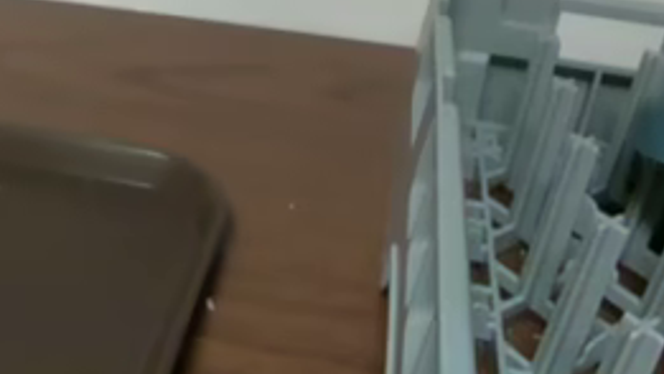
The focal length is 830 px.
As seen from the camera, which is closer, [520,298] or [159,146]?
[520,298]

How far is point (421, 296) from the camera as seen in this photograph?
0.857 ft

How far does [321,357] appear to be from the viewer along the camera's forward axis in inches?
13.49

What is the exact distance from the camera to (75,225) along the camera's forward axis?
38.5cm

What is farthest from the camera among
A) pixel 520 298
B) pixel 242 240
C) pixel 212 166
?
pixel 212 166

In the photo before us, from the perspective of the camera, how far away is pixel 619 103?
0.477 meters

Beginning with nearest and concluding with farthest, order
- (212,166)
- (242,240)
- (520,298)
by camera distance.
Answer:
(520,298) < (242,240) < (212,166)

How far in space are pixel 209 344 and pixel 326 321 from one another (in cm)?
5.2

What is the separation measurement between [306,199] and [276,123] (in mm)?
80

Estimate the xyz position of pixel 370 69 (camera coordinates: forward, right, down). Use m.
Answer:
(0.578, 0.025, -0.082)

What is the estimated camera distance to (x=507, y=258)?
40.8 cm

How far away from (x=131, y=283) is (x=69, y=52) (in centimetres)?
24.1

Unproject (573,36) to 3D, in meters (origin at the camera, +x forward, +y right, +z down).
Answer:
(0.500, 0.142, -0.090)

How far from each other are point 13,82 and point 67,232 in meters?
0.158

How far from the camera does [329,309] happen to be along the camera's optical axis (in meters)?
0.368

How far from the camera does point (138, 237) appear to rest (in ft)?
1.264

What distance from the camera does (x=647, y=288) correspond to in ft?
1.212

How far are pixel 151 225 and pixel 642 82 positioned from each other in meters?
0.264

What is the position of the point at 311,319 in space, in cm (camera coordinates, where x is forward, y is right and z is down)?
(36.0, -1.0, 5.7)

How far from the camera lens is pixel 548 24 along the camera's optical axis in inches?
18.08

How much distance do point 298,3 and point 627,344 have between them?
412 mm

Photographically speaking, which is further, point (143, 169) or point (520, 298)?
point (143, 169)
